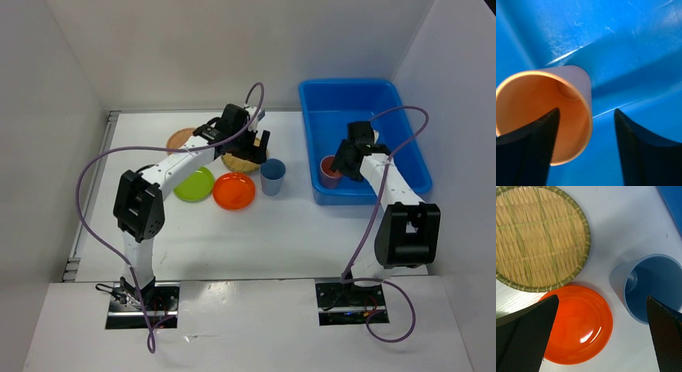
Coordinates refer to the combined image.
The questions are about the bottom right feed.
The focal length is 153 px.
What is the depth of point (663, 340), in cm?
10.0
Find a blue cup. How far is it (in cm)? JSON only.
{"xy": [655, 287], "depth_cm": 24.7}
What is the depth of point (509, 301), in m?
0.264
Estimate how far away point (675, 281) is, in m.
0.204
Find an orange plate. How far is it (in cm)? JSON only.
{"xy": [580, 329], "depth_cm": 29.1}
